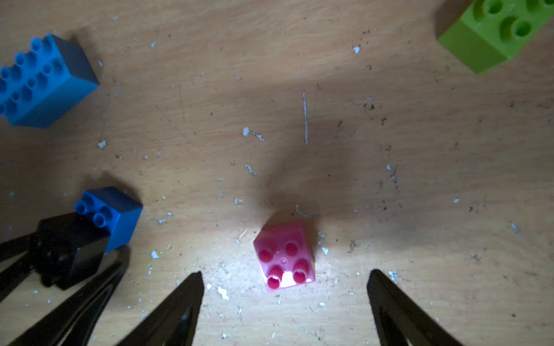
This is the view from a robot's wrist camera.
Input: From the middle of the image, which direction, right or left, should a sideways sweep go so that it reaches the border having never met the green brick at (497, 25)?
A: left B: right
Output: A
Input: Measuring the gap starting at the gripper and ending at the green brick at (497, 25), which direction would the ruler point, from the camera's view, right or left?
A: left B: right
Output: B
